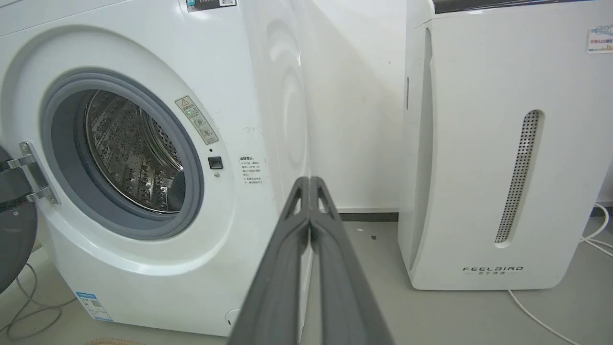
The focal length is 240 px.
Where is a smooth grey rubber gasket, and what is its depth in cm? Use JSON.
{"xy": [141, 224], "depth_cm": 51.8}
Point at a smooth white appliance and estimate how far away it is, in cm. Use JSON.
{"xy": [507, 144], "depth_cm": 44.6}
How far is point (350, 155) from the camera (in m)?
0.88
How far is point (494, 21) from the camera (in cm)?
37.8
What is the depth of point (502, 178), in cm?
47.5
